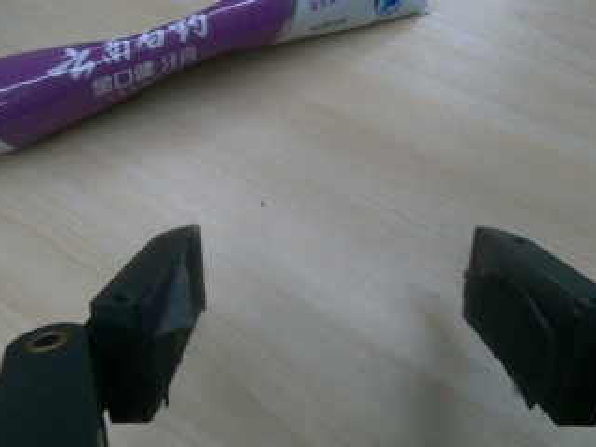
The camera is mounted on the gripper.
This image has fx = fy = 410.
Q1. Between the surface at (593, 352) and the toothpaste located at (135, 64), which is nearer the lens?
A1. The closer one is the surface at (593, 352).

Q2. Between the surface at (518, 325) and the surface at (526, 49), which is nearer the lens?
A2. The closer one is the surface at (518, 325).

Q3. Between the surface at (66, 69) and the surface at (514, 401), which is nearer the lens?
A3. The closer one is the surface at (514, 401).

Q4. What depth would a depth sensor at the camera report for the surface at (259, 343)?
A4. It's about 11.8 centimeters away.

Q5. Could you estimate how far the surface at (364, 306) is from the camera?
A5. 12.1 centimeters, roughly.

